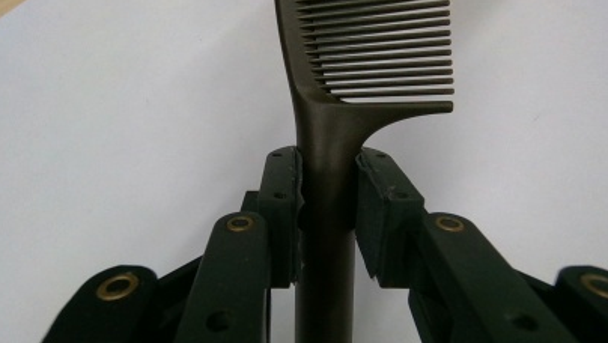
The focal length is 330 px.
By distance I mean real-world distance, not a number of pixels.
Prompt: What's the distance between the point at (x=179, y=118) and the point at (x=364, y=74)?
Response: 11.9 cm

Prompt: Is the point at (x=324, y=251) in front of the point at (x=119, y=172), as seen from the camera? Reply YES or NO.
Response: YES

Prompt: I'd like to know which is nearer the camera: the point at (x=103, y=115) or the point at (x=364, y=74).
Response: The point at (x=364, y=74)

